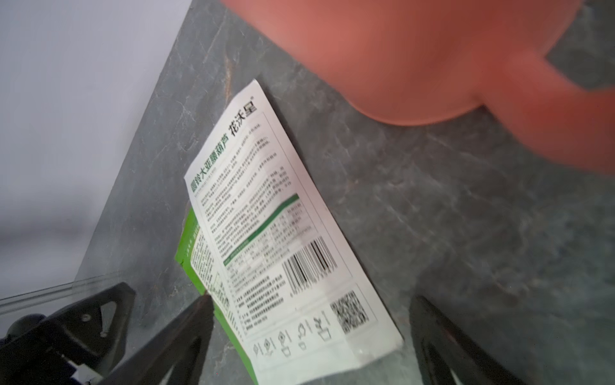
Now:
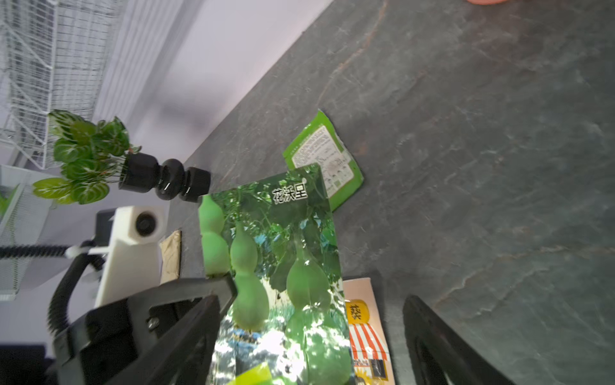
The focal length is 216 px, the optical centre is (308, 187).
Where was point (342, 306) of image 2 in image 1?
moved
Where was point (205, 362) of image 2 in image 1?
on the gripper
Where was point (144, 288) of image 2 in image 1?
moved
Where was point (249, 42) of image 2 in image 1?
[67, 137]
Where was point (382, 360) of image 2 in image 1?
out of view
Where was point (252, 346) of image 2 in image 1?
out of view
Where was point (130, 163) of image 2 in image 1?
out of view
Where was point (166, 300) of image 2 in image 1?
moved
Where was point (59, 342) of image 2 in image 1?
moved
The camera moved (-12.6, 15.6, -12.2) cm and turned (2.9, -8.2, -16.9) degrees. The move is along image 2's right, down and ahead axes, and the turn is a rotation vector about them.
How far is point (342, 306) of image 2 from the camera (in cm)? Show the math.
Same point in image 1: it moved, so can't triangulate
Estimated depth ≈ 12.0 cm
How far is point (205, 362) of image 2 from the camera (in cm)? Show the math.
Same point in image 1: it moves with the camera, so can't triangulate
Estimated depth ≈ 8.8 cm
